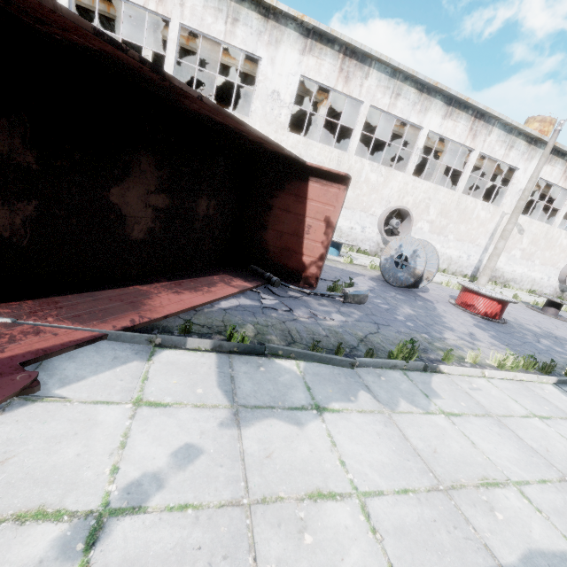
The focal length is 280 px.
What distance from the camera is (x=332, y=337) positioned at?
214 inches

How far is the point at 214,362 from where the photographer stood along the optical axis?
375cm

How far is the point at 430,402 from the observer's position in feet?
13.8

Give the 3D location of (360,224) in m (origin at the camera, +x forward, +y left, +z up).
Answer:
(17.66, -4.77, 3.67)

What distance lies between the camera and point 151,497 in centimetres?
206

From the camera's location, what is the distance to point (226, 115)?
3941mm

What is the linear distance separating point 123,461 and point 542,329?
49.1ft

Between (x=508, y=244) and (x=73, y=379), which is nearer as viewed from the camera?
(x=73, y=379)

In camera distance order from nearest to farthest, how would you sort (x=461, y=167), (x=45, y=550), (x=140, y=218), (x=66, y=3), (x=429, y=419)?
(x=45, y=550) → (x=429, y=419) → (x=140, y=218) → (x=66, y=3) → (x=461, y=167)

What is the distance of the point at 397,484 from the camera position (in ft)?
8.95

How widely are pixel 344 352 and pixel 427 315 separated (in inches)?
208

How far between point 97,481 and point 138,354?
152 centimetres

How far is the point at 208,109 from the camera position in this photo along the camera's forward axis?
12.6ft

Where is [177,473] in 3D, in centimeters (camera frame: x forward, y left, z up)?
(228, 85, -153)

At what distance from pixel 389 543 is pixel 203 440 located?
1.71 meters

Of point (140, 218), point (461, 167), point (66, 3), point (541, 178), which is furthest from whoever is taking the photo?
point (461, 167)

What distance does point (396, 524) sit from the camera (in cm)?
236

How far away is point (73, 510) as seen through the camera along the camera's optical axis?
6.14 ft

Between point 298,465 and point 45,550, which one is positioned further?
point 298,465

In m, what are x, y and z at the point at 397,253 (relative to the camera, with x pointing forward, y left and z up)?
(11.52, -4.63, 1.21)

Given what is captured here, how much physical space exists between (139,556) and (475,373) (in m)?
5.91

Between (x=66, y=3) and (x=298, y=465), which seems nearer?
(x=298, y=465)

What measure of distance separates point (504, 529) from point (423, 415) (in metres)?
1.38
